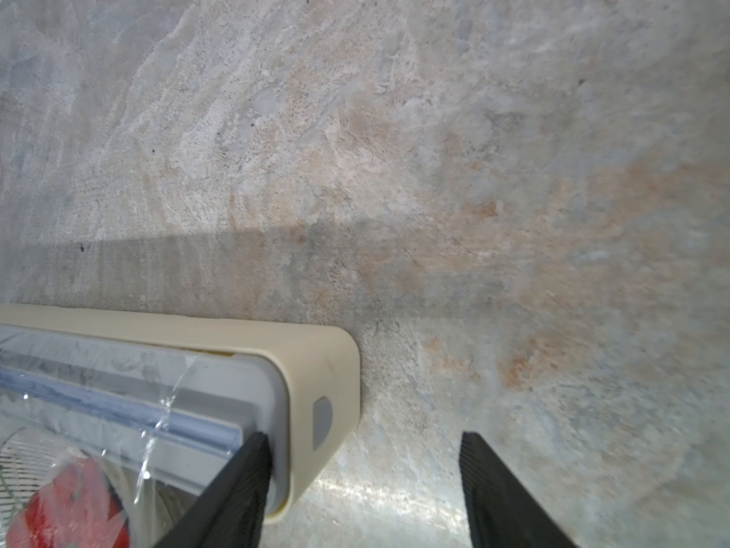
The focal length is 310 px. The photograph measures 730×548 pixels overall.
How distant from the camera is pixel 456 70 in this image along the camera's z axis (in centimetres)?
13.8

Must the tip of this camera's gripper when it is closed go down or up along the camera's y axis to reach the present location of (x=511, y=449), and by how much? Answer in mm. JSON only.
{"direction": "down", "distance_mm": 18}

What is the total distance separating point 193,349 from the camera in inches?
4.63

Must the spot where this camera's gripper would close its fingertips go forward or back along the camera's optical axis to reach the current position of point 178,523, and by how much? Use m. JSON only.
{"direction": "back", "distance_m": 0.034}

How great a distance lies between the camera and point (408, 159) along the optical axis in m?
0.146

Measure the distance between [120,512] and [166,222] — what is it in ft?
0.526

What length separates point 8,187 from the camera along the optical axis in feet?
0.976

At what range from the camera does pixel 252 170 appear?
18.2 centimetres

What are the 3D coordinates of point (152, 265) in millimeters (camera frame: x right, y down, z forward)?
(-147, -6, 216)

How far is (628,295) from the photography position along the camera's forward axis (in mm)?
113

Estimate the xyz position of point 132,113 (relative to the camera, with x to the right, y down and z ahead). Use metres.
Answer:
(-0.168, -0.108, 0.226)

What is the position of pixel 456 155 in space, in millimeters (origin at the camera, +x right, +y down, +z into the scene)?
(41, -50, 137)

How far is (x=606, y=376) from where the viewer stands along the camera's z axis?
0.115 meters

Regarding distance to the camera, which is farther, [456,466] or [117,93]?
[117,93]

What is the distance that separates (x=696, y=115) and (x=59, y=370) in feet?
0.907

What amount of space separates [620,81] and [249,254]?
18.8 centimetres

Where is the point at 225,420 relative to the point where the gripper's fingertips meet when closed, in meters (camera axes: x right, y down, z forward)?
(-0.049, -0.005, 0.008)

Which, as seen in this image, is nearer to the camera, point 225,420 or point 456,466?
point 225,420

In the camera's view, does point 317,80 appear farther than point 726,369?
Yes

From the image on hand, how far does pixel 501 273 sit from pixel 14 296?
415 millimetres

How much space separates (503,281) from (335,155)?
0.102m

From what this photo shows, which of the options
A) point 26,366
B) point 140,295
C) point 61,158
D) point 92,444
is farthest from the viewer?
point 61,158

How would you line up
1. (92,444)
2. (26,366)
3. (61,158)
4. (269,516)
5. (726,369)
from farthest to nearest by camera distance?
(61,158)
(26,366)
(92,444)
(726,369)
(269,516)

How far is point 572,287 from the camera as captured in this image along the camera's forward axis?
0.392ft

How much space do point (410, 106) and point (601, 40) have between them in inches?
3.02

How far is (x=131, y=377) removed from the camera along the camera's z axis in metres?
0.123

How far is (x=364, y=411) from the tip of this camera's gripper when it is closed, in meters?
0.060
